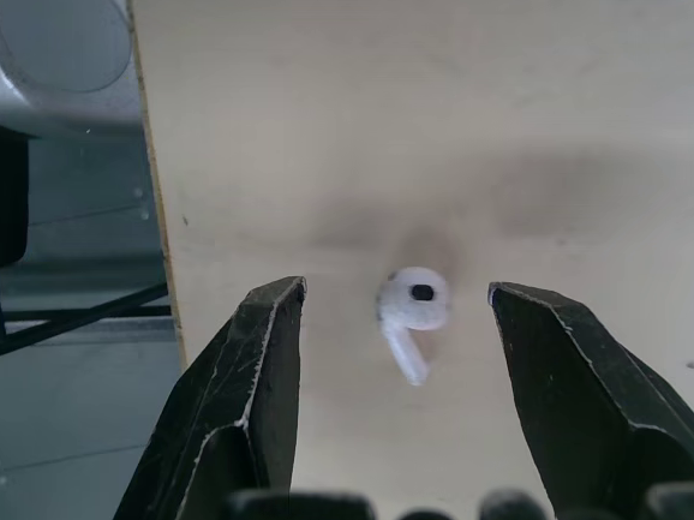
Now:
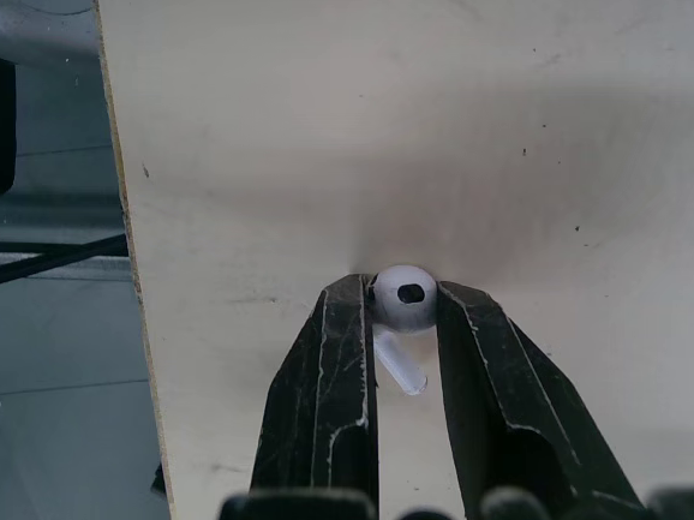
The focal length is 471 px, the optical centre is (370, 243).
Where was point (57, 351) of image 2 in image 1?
[63, 419]
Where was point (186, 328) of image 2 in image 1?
hidden
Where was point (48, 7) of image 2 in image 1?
[74, 87]
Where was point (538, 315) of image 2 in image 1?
hidden
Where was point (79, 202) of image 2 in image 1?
[86, 267]
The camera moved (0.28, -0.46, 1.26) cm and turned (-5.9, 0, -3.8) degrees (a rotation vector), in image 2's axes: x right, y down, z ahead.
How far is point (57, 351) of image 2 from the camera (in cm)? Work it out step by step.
Match in image 1: (63, 419)
Lens distortion: small
Corrected for the turn = (63, 419) rotated by (5.9, 0, 3.8) degrees = (63, 346)
Parallax in x = 63 - 57 = 6 px, too small to triangulate
Depth by eye: about 83.8 cm
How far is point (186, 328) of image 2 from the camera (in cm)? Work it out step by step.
Match in image 1: hidden, so can't triangulate
Depth by eye: about 9.9 cm
